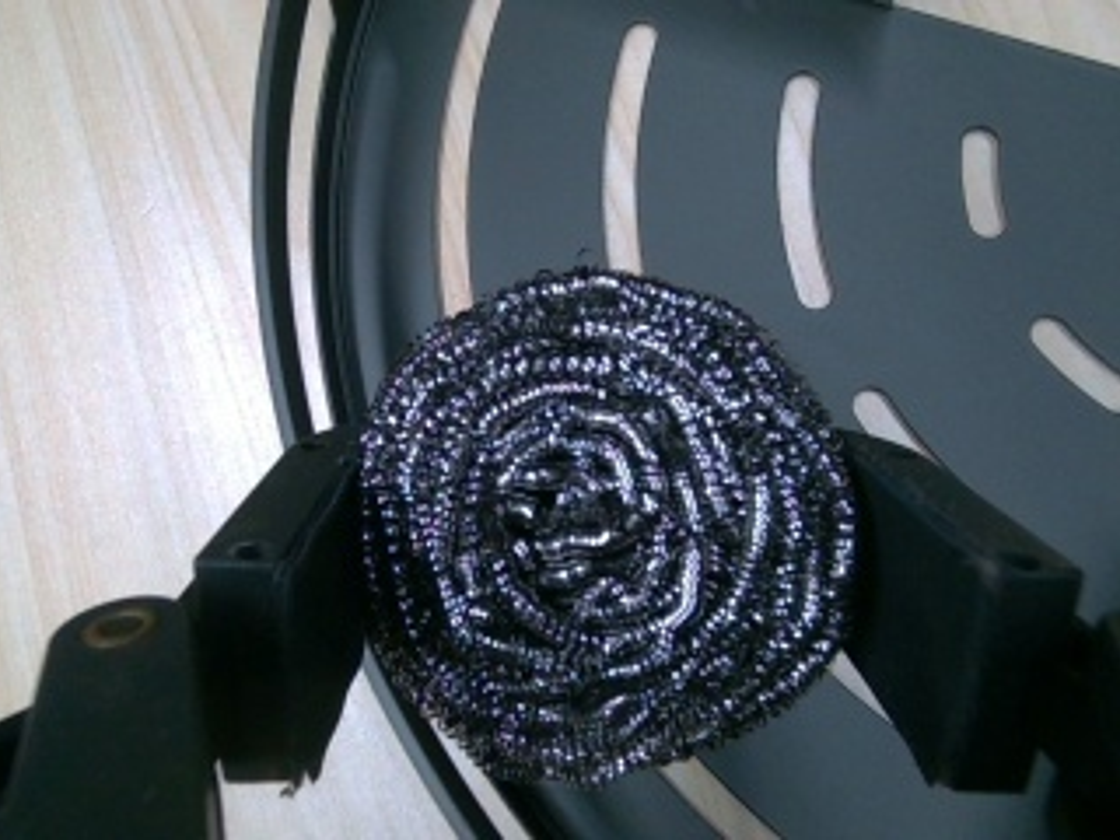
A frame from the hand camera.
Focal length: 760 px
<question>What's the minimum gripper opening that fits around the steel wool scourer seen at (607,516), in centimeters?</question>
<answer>approx. 4.9 centimeters</answer>
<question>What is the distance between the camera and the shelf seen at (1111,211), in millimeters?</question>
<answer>approx. 161 millimeters</answer>
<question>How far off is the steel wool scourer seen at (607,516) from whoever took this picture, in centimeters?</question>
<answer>approx. 6.9 centimeters</answer>
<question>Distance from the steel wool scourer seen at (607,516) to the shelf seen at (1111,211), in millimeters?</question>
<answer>approx. 159 millimeters</answer>
